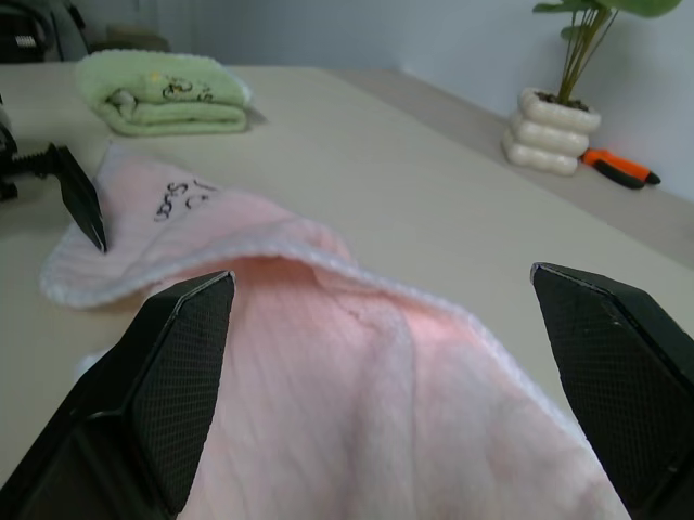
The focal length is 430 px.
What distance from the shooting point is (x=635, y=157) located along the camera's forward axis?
587mm

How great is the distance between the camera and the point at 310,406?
202 millimetres

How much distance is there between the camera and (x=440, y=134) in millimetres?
582

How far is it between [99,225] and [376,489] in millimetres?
213

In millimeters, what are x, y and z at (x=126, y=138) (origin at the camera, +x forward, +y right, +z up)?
(415, -211, 117)

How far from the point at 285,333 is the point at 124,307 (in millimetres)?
90

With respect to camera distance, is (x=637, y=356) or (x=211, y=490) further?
(x=211, y=490)

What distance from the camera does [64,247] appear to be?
0.27 metres

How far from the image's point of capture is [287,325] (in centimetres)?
24.0

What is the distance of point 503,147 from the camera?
57.7 centimetres

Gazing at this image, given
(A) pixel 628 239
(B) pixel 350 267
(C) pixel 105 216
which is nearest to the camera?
(B) pixel 350 267

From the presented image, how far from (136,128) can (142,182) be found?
133 mm

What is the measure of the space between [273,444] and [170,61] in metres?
0.46

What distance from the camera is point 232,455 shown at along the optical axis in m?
0.18

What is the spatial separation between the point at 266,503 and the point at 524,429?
0.13m

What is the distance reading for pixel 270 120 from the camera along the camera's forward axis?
0.52 metres

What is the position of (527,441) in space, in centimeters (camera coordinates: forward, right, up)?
(20.6, 8.9, -8.9)

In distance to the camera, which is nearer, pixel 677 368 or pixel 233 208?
pixel 677 368

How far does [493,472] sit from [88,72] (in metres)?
0.49

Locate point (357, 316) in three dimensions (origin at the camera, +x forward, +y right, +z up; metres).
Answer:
(0.250, 0.008, -0.034)

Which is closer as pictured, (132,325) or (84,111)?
(132,325)

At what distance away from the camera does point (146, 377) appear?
0.198 ft

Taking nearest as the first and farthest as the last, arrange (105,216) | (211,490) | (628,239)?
(211,490)
(105,216)
(628,239)
